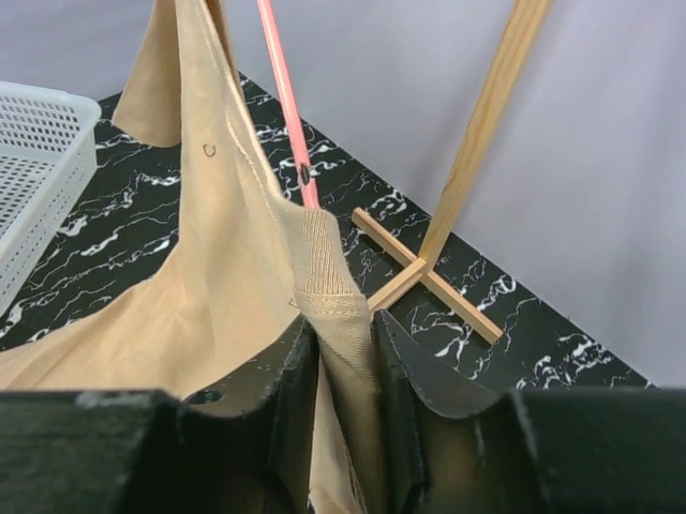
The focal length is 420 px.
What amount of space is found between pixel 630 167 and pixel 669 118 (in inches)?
2.25

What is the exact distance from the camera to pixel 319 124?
736 mm

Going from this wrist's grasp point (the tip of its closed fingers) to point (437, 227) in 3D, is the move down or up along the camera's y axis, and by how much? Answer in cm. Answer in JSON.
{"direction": "up", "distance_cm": 6.0}

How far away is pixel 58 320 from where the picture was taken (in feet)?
1.687

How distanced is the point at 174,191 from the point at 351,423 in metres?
0.604

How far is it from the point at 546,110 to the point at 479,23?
0.378 feet

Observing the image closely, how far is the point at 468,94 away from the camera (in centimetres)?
49.3

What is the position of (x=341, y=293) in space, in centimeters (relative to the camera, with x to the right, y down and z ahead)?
(-0.2, 0.9, 12.3)

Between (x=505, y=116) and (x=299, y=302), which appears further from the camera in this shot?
(x=505, y=116)

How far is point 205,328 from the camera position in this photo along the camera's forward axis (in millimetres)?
491

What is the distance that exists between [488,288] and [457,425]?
59.2 centimetres

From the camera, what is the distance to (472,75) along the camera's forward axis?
0.475 m

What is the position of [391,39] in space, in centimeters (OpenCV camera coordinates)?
(5.6, -28.0, 52.3)

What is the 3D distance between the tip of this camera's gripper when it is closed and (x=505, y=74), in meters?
0.285

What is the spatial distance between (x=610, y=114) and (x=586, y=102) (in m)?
0.025

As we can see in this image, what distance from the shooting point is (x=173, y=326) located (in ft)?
1.640

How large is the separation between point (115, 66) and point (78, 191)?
0.290 meters

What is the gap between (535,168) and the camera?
19.27 inches

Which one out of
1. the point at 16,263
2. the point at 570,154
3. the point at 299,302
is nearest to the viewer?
the point at 299,302

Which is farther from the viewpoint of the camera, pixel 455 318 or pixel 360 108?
pixel 360 108

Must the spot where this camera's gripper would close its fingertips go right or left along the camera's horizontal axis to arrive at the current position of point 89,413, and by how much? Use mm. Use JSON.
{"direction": "left", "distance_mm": 19}

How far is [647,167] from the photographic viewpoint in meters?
0.403

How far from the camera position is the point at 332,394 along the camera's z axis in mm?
132

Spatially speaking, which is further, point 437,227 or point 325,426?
point 437,227

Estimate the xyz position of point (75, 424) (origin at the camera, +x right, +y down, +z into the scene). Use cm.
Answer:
(-2.1, 1.3, 3.3)

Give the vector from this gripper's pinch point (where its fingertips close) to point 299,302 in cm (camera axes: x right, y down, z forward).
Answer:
(-1.3, -0.7, -2.0)

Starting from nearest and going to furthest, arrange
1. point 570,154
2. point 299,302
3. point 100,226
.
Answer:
1. point 299,302
2. point 570,154
3. point 100,226
